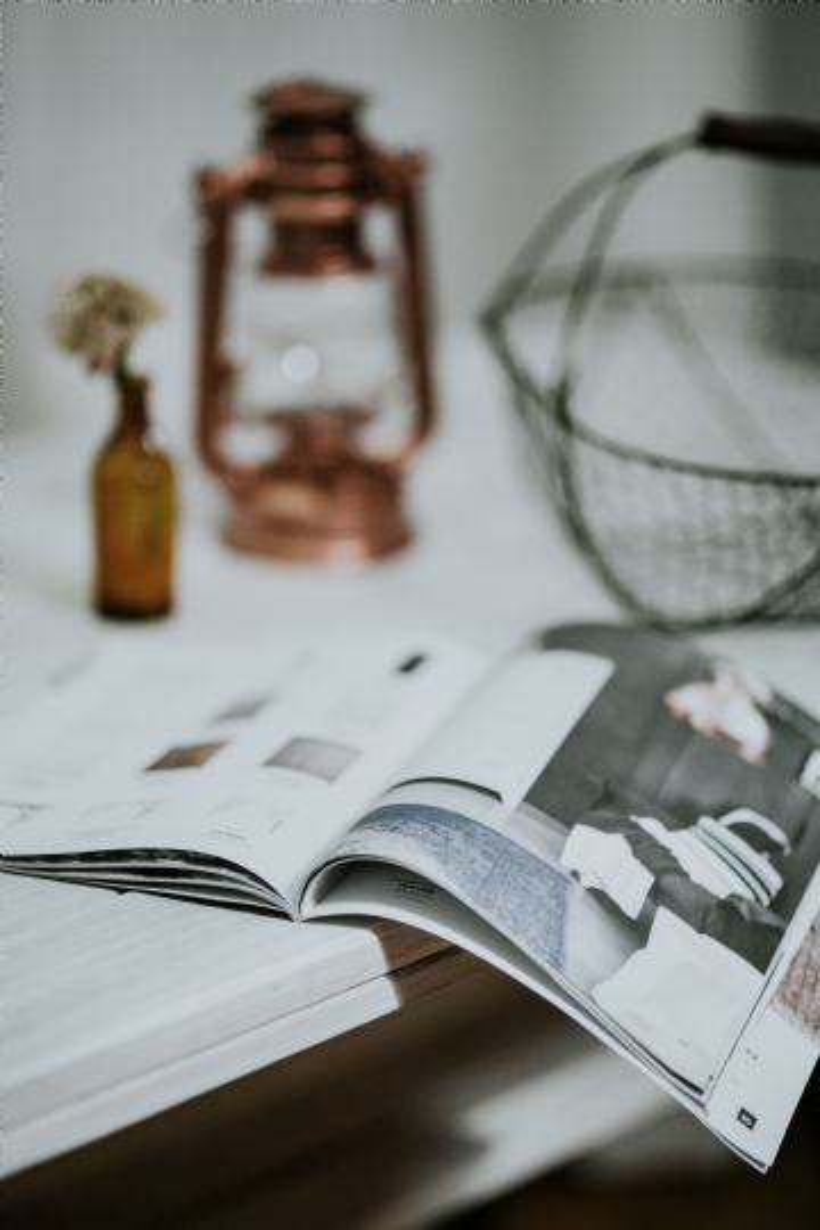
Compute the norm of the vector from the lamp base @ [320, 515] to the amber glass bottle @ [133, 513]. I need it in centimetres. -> 12.2 cm
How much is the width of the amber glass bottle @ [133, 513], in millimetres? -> 39 mm
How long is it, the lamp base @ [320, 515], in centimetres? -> 9.0 cm
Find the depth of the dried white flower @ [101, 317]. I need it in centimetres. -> 82.9 cm
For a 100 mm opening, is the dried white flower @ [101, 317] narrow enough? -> Yes
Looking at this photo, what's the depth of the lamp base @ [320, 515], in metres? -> 0.953 m
